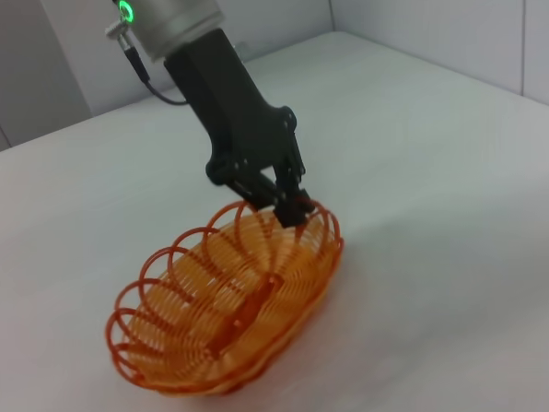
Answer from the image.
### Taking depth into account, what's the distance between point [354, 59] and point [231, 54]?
498 millimetres

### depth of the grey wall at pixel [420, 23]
734 millimetres

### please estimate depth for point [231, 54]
374 millimetres

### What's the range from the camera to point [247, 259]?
450 millimetres

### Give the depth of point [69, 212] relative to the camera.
656 millimetres

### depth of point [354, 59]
834 millimetres

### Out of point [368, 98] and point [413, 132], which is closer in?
point [413, 132]

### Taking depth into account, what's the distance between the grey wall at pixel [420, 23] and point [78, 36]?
482 millimetres

